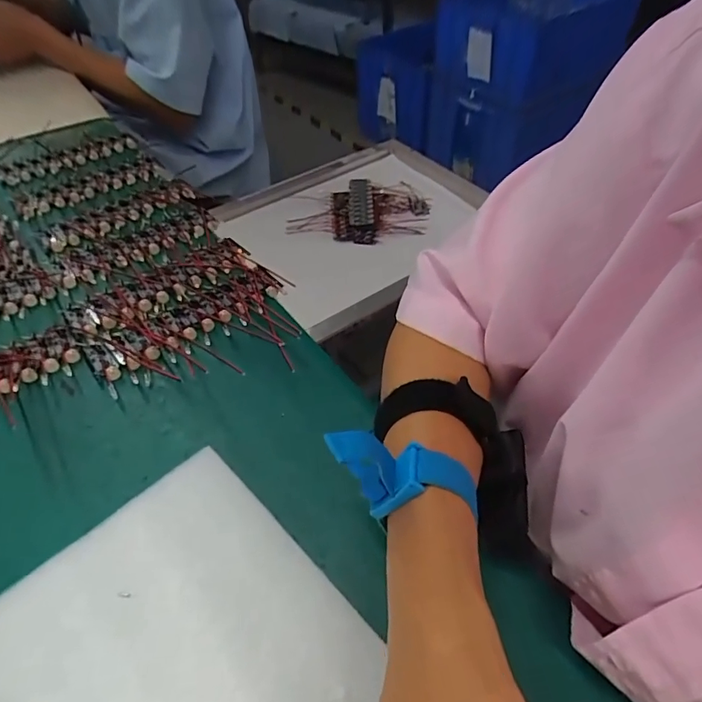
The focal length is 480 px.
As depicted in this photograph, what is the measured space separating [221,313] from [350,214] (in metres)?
0.59

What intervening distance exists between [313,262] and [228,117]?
357 mm

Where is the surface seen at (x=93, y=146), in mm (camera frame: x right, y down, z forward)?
(-332, -263, 612)

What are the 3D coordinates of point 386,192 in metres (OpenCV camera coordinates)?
(0.075, -0.331, 0.994)

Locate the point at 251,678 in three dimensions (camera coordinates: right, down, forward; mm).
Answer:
(-47, 155, 225)

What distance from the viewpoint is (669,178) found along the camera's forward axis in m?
0.18

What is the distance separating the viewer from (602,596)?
0.22 meters

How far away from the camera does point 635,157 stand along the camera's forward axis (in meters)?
0.19

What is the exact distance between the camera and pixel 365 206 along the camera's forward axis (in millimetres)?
945

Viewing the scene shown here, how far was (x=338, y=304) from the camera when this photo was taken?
90.6cm

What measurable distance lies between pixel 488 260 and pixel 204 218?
13.41 inches

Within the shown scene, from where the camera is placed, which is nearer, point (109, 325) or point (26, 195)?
point (109, 325)

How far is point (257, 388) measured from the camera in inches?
13.81

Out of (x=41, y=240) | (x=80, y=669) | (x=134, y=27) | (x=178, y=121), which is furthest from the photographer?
(x=178, y=121)

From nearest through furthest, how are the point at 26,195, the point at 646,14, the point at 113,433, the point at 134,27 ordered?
the point at 113,433, the point at 26,195, the point at 134,27, the point at 646,14

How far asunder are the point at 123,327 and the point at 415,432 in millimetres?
272

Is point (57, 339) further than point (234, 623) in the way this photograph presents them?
Yes

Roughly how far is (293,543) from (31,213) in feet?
1.54

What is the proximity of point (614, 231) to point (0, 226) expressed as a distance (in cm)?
55.3

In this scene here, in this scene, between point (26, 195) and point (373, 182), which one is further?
point (373, 182)

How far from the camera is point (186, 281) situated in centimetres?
42.7

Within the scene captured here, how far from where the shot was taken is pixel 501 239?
0.25m

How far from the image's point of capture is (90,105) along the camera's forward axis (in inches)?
28.67
